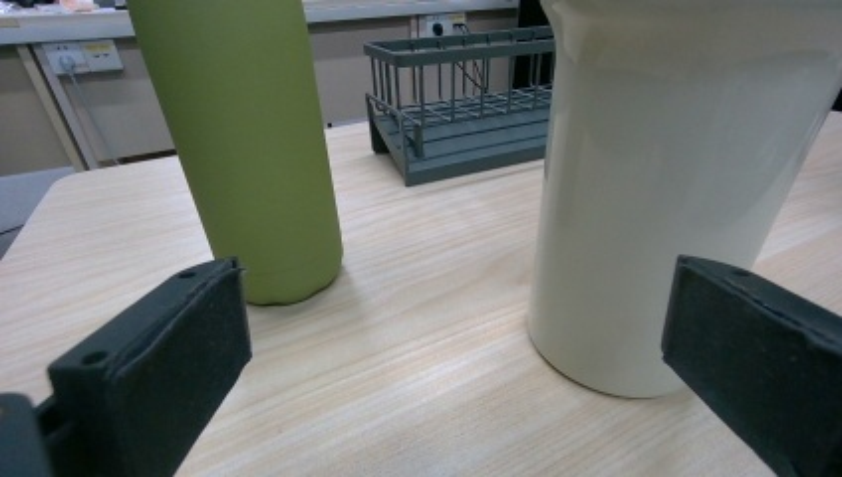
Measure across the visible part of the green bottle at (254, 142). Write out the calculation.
Actual size ≈ 6.6 cm
Edge pixels: (180, 157), (323, 129)
Size in pixels = √((323 − 180)² + (157 − 129)²) = 146 px
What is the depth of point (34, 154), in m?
1.32
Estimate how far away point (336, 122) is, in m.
1.69
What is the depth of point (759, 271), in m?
0.25
